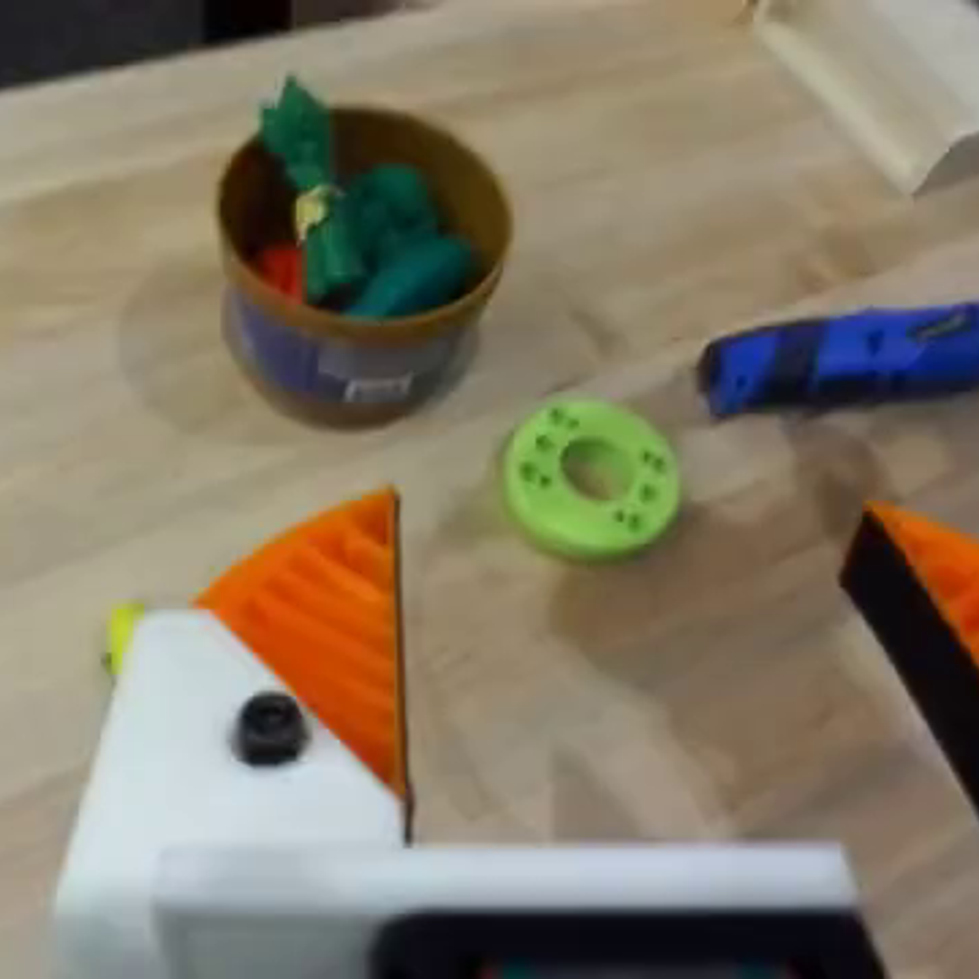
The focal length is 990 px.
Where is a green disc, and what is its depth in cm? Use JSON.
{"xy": [588, 463], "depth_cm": 52.5}
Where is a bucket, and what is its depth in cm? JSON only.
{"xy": [346, 368], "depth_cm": 48.1}
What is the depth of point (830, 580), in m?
0.517
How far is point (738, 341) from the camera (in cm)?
54.7
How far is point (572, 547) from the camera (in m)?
0.492
